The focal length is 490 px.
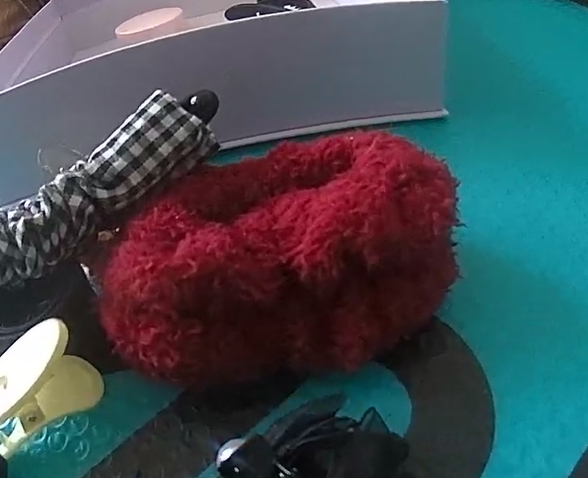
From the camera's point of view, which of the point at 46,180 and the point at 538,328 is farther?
the point at 46,180

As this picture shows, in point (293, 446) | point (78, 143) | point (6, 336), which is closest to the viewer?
point (293, 446)

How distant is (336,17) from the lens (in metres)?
0.189

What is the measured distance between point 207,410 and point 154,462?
0.023 m

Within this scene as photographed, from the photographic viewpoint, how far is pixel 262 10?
1.053ft

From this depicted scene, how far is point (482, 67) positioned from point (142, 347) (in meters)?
0.257

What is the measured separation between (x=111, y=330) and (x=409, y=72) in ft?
0.545

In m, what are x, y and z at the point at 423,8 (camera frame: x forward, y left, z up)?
(0.191, -0.055, 0.101)

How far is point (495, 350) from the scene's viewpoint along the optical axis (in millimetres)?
144

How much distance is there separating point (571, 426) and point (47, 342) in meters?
0.154

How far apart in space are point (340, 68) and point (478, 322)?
12.0 centimetres

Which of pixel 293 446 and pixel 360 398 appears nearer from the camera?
pixel 293 446

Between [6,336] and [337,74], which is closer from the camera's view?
[6,336]

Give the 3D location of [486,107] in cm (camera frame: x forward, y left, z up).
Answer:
(24.3, -10.1, 7.3)

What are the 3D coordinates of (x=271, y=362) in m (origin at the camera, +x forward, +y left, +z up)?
(0.130, 0.006, -0.033)

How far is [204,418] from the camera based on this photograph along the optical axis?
0.137 meters

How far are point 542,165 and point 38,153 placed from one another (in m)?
0.230

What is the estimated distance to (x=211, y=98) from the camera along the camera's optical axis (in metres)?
0.149

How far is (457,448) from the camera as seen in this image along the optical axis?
0.405 feet

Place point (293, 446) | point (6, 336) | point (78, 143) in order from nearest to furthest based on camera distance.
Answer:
point (293, 446) → point (6, 336) → point (78, 143)

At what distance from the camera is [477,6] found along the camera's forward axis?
35.9 centimetres

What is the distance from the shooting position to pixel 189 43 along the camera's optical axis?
18.7 cm

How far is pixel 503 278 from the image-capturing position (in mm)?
164
